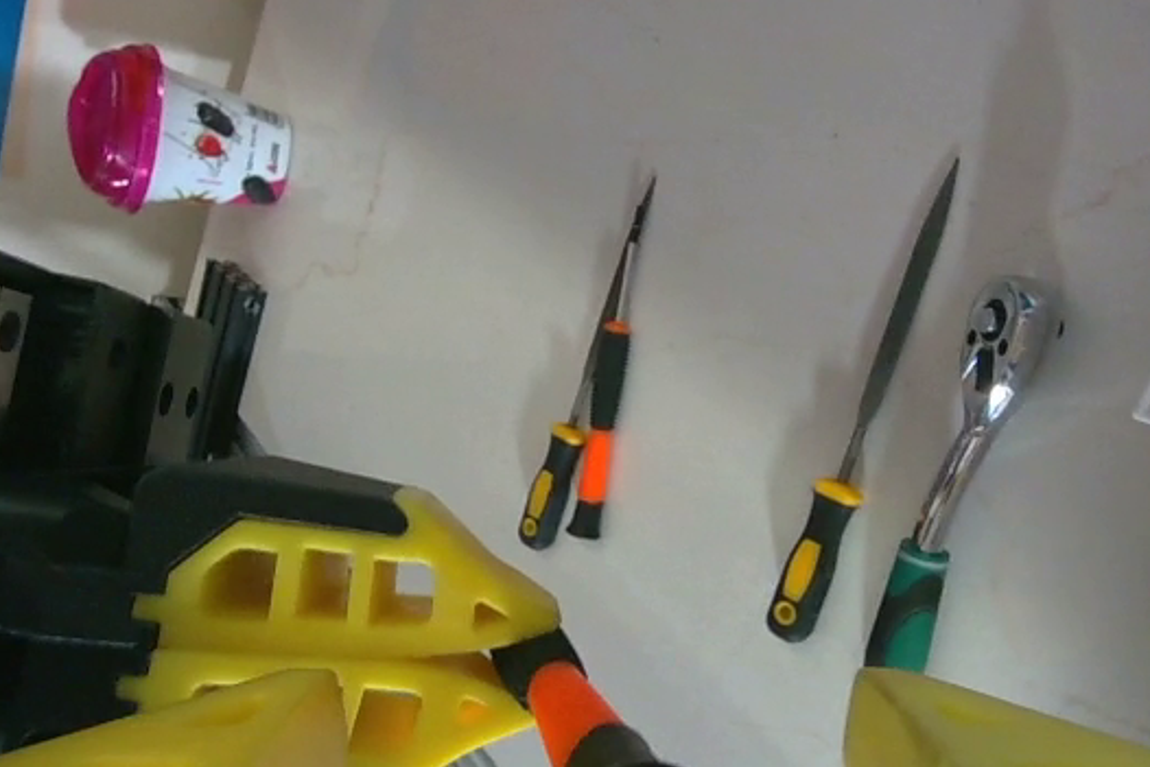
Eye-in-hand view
Before I do anything, I need to know how wide the pink cup is. Tell me briefly.
=> Just about 8.4 cm.
I'd like to know which is nearer the camera: the green-handled ratchet or the pink cup. Answer in a sentence.
=> Pretty sure it's the green-handled ratchet.
